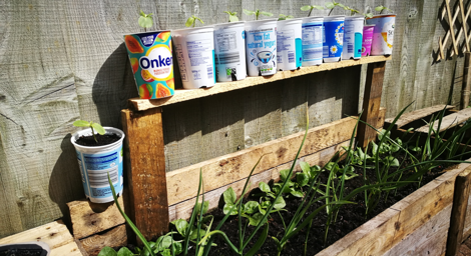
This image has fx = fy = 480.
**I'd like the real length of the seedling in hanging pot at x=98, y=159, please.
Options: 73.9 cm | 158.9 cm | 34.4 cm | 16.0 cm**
16.0 cm

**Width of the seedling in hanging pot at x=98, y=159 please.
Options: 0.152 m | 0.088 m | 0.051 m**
0.088 m

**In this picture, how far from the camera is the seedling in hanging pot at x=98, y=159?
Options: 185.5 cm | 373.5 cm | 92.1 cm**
92.1 cm

